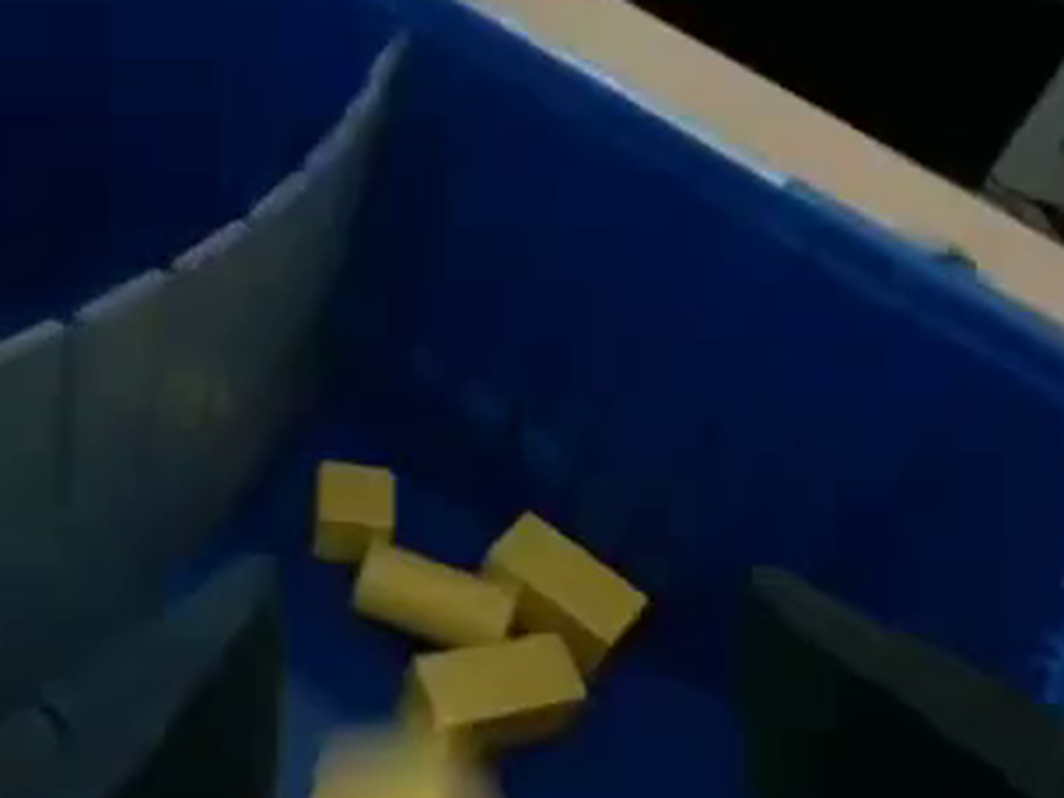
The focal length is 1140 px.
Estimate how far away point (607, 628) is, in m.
0.42
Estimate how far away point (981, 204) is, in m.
0.72
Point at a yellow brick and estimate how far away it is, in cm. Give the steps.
Location: (495, 694)
Endpoints: (407, 712), (582, 680)
Apparent span = sqrt((582 - 407)**2 + (712 - 680)**2) = 178 px
Actual span ~ 6.3 cm
Depth = focal length * actual span / apparent span = 1140 * 6.3 / 178 = 40.3 cm
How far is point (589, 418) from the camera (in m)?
0.43
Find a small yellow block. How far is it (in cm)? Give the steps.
Location: (579, 603)
Endpoints: (494, 544), (620, 638)
Apparent span = sqrt((620 - 494)**2 + (638 - 544)**2) = 157 px
Actual span ~ 5.7 cm
Depth = focal length * actual span / apparent span = 1140 * 5.7 / 157 = 41.4 cm
